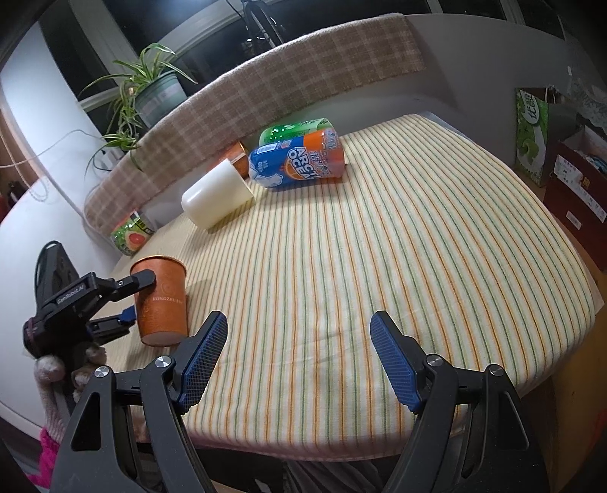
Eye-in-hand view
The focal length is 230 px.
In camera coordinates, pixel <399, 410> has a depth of 0.107 m.
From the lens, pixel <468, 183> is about 0.186 m away.
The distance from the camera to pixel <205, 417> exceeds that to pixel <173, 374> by 0.085 m.
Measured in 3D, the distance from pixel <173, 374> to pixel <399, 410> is 0.125 m.
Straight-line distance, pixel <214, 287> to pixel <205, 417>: 0.146 m.
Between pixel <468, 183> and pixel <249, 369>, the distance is 0.273 m.
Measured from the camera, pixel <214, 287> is 0.255 m away.
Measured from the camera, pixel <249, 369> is 0.171 m away.
